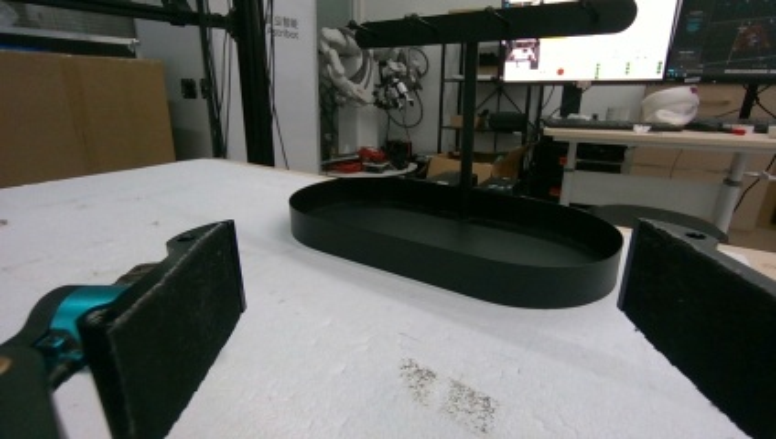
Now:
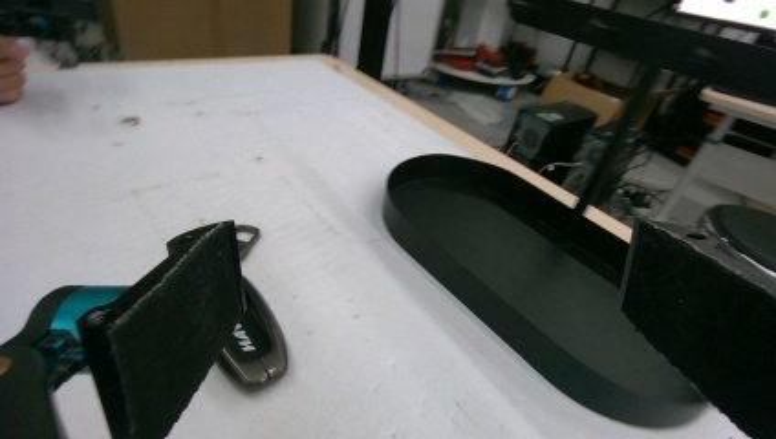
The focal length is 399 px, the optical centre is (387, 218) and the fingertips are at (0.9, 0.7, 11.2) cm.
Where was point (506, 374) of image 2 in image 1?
[441, 305]
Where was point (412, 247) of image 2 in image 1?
[326, 243]
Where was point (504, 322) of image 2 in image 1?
[426, 265]
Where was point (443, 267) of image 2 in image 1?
[359, 244]
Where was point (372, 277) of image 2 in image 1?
[292, 273]
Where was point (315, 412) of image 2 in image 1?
[255, 374]
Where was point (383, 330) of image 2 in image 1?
[313, 304]
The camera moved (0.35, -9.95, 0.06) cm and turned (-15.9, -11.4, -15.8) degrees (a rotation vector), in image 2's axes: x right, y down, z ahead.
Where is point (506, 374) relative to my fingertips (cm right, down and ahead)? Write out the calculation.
Match in image 1: (441, 305)
Lens distortion: small
Corrected for the turn = (441, 305) rotated by (15.9, 11.4, 15.8) degrees = (511, 218)
Shift in y = 218 - 374 = -156 px
Pixels from centre = 218 - 218 = 0 px
Depth = (focal length × move down - pixels from centre × move ahead) / shift = (399 × (-9.95) - 0 × 0.06) / (-156) = (-3970.05 - 0) / (-156) = -3970.05 / (-156) = 25.4 cm
Right of the camera = (x - centre x) × depth / focal length = (506 - 387) × 25.4 / 399 = 7.6 cm
Down from the camera = (y - centre y) × depth / focal length = (374 - 218) × 25.4 / 399 = 9.9 cm
From the fingertips = (right, down, depth) - fingertips = (7.6, 9.9, 25.4) - (0.9, 0.7, 11.2) = (6.7, 9.2, 14.2) cm
Between the fingers? no
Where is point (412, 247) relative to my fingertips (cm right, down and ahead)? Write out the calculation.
Match in image 1: (326, 243)
Lens distortion: small
Corrected for the turn = (326, 243) rotated by (15.9, 11.4, 15.8) degrees = (416, 125)
Shift in y = 125 - 247 = -122 px
Pixels from centre = 125 - 218 = -93 px
Depth = (focal length × move down - pixels from centre × move ahead) / shift = (399 × (-9.95) - (-93) × 0.06) / (-122) = (-3970.05 - (-5.58)) / (-122) = -3964.47 / (-122) = 32.5 cm
Right of the camera = (x - centre x) × depth / focal length = (412 - 387) × 32.5 / 399 = 2.0 cm
Down from the camera = (y - centre y) × depth / focal length = (247 - 218) × 32.5 / 399 = 2.4 cm
From the fingertips = (right, down, depth) - fingertips = (2.0, 2.4, 32.5) - (0.9, 0.7, 11.2) = (1.1, 1.7, 21.3) cm
Between the fingers? no
